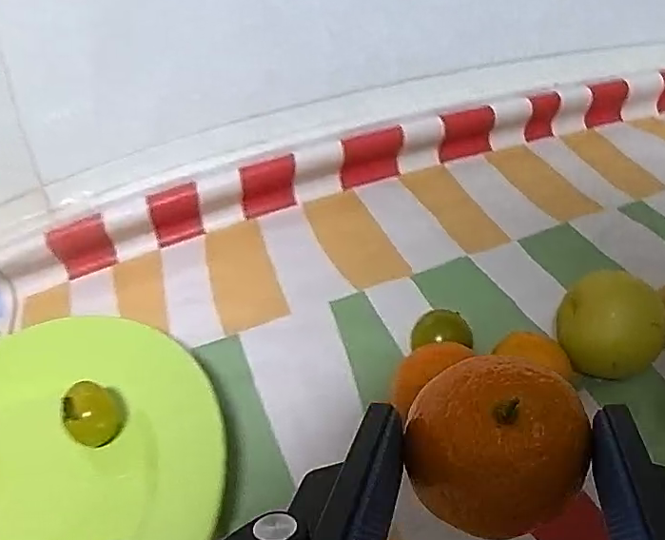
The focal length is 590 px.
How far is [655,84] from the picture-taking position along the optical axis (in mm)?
437

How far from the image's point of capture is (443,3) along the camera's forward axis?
378 mm

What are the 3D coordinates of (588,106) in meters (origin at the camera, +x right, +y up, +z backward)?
(0.203, 0.136, -0.430)

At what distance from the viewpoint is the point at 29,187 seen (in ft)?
1.181

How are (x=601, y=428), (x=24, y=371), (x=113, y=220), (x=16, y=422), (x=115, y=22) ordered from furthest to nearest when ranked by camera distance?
(x=113, y=220) → (x=115, y=22) → (x=24, y=371) → (x=16, y=422) → (x=601, y=428)

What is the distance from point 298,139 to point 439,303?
163 millimetres

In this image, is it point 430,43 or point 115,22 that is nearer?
point 115,22

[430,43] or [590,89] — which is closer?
[430,43]

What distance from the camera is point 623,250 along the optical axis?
0.310 metres

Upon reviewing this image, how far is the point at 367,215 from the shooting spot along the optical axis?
37.9 cm

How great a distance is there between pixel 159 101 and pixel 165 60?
0.088 ft

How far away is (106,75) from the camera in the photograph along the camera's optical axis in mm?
340

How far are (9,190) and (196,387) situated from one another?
21.8 centimetres

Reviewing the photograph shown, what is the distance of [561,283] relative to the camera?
0.296 meters

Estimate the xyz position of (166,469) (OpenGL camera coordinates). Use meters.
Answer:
(-0.073, -0.081, -0.229)

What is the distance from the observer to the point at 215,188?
37.4cm

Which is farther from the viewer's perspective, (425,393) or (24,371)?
(24,371)

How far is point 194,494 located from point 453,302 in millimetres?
163

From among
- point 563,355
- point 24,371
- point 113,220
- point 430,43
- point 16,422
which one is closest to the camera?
point 563,355

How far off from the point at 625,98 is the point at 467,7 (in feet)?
0.551

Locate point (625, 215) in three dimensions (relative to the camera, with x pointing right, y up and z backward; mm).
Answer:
(184, 36, -337)

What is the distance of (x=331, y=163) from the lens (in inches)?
15.41
